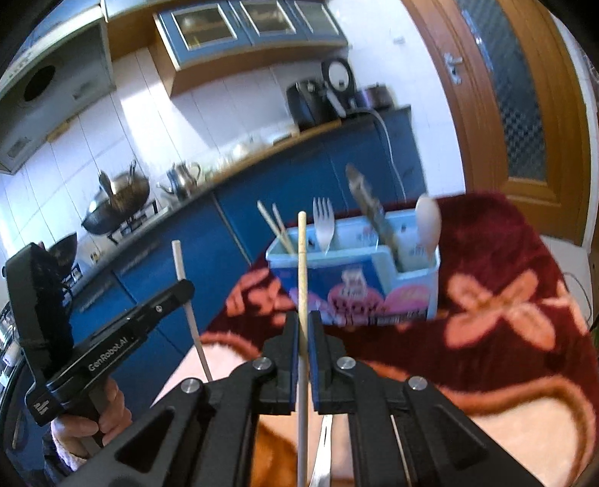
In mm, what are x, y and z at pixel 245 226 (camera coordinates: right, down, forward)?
(-172, -55, 736)

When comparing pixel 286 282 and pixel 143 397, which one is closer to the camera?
pixel 286 282

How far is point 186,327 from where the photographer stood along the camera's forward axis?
0.658 meters

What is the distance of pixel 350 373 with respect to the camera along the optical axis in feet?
0.236

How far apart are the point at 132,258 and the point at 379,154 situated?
112.5cm

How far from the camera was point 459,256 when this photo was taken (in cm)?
28.5

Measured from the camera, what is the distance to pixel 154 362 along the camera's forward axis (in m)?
0.594

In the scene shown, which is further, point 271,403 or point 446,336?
point 446,336

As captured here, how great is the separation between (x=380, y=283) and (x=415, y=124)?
141.0 cm

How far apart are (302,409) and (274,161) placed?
75.2 centimetres

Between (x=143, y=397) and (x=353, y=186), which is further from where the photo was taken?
(x=143, y=397)

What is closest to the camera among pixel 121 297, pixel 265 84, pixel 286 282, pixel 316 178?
pixel 286 282

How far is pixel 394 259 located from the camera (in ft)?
0.824

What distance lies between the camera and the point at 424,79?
95.4cm

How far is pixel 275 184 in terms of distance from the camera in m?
0.771

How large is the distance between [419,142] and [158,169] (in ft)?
4.919

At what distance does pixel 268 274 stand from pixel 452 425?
1.421 feet

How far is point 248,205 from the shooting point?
0.731 m

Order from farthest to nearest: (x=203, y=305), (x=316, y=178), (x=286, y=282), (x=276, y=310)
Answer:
(x=316, y=178)
(x=203, y=305)
(x=276, y=310)
(x=286, y=282)

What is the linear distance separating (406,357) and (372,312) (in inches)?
2.58

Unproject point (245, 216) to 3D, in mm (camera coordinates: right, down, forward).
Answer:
(-172, -85, 729)

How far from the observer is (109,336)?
91mm

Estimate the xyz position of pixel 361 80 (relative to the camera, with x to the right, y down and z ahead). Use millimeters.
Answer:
(411, -1103, 1257)
